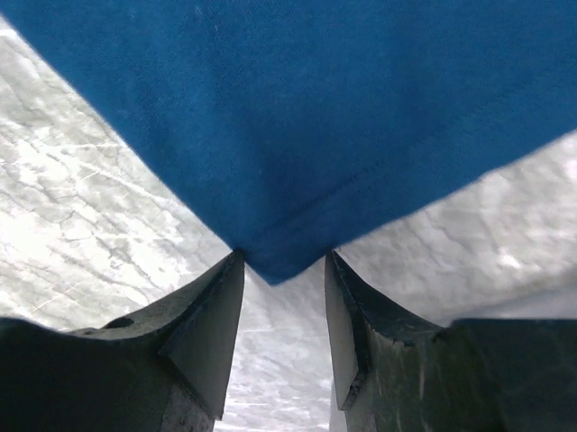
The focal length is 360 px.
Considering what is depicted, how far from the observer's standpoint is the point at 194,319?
79 millimetres

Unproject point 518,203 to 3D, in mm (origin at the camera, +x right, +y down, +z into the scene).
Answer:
(86, -4, 135)

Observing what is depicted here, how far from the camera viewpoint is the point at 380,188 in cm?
12.9

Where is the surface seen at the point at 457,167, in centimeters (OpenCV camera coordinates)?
(5.6, -1.6, 12.3)

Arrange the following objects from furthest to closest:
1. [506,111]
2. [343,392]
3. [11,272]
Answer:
[11,272], [506,111], [343,392]

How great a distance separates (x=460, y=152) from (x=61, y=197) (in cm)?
14.4

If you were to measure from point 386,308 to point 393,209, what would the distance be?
57 mm

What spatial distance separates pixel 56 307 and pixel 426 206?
179 millimetres

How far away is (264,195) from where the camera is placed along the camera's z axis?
130 millimetres

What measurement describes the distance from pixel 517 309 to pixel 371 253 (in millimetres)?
91

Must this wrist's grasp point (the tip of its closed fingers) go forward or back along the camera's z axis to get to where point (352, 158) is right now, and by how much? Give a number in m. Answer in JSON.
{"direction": "back", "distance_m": 0.029}

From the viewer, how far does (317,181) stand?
12.7cm

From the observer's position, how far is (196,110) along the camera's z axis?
0.109m

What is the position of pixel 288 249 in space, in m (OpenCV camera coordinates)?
(-0.003, 0.015, 0.148)

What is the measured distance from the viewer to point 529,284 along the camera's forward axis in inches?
6.57

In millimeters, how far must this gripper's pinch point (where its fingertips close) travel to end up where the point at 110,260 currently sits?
75

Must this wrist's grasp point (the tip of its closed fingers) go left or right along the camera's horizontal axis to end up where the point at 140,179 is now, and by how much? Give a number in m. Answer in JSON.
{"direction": "left", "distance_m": 0.050}

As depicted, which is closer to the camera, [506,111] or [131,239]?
[506,111]

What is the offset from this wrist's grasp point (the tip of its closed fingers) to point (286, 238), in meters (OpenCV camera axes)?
(0.002, -0.008, -0.005)

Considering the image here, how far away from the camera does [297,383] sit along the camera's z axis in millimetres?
226

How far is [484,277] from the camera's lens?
0.162 metres

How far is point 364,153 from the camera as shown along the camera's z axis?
4.69 inches

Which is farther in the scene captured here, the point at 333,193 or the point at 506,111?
the point at 333,193

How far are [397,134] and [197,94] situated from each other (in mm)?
63

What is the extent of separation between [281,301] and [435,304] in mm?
77

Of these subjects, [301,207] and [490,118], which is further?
[301,207]

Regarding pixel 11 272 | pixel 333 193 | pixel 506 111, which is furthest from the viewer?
pixel 11 272
